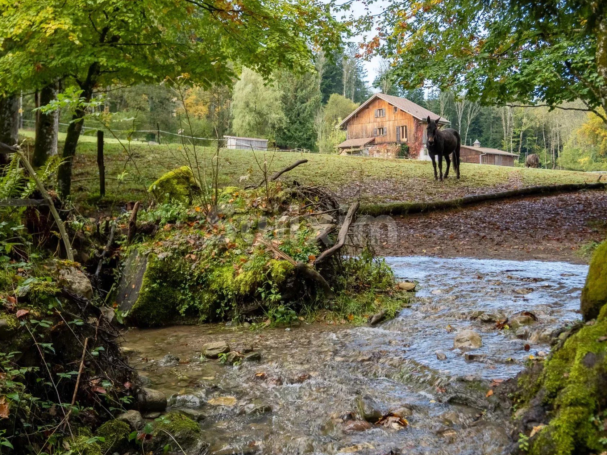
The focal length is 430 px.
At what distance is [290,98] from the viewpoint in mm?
50521

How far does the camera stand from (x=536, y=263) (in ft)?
29.0

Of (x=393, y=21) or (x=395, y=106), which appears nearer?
(x=393, y=21)

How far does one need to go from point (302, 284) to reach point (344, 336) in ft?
4.19

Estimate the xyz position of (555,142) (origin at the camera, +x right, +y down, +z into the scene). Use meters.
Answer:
(37.22, -12.57, 64.35)

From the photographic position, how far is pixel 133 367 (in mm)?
4326

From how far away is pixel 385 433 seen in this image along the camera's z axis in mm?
3134

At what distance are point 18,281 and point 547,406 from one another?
3761 mm

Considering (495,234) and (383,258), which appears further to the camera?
(495,234)

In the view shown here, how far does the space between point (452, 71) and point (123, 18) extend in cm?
907

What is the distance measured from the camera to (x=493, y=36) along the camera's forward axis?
11680 mm

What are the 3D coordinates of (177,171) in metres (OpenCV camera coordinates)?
(-2.72, -1.20, 9.31)

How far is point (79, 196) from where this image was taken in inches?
512

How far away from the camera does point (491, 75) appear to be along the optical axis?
1211cm

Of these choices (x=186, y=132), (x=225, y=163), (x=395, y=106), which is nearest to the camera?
(x=225, y=163)

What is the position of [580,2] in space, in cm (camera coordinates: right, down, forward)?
(276, -225, 434)

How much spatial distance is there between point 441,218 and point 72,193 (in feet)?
37.8

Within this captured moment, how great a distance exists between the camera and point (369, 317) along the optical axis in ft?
19.6

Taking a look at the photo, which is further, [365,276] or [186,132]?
[186,132]

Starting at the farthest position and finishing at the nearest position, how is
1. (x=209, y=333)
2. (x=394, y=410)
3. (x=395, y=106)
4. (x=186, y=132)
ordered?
(x=395, y=106)
(x=186, y=132)
(x=209, y=333)
(x=394, y=410)

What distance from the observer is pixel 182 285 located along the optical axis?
664 centimetres

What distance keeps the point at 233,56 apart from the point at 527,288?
9.61 m

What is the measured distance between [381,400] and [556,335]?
164 cm
